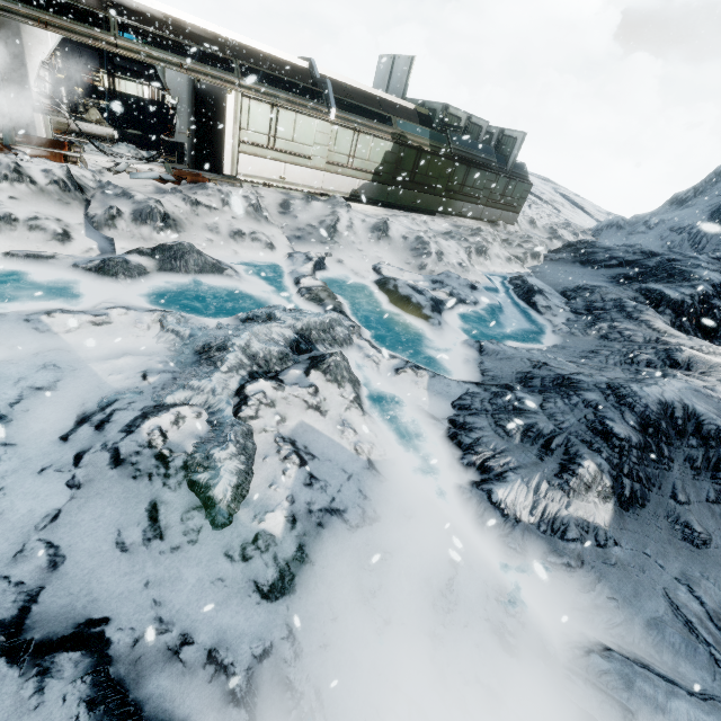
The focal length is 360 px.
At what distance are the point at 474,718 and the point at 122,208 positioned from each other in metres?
11.4

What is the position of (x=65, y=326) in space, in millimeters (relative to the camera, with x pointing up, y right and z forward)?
(537, -4606, 5637)

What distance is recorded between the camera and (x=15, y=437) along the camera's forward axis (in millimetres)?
3904

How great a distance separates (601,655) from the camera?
140 inches

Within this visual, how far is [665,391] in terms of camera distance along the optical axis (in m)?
5.88

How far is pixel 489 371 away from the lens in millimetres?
7801

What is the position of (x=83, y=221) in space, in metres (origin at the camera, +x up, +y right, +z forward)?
(3.28, -6.52, 8.50)

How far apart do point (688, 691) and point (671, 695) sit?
0.28 meters

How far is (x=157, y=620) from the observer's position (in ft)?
9.34

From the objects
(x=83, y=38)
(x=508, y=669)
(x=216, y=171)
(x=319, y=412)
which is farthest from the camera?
(x=216, y=171)

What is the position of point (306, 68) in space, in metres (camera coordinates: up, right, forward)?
(12.55, -2.30, 15.48)

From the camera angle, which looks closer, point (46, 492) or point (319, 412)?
point (46, 492)

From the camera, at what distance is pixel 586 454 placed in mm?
5184

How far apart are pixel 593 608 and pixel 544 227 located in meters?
28.6

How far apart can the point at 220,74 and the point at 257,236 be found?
21.4 feet

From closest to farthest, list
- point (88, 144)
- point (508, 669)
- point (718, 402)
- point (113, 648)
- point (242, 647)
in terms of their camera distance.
1. point (113, 648)
2. point (242, 647)
3. point (508, 669)
4. point (718, 402)
5. point (88, 144)

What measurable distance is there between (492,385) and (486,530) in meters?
3.15

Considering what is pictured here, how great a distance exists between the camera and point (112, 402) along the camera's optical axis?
4.53 m

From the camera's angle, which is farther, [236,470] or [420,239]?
[420,239]

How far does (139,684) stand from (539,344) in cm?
1085

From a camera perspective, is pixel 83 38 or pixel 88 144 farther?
pixel 88 144

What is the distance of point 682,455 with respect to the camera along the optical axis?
5.34 meters

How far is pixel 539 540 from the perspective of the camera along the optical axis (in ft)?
14.8
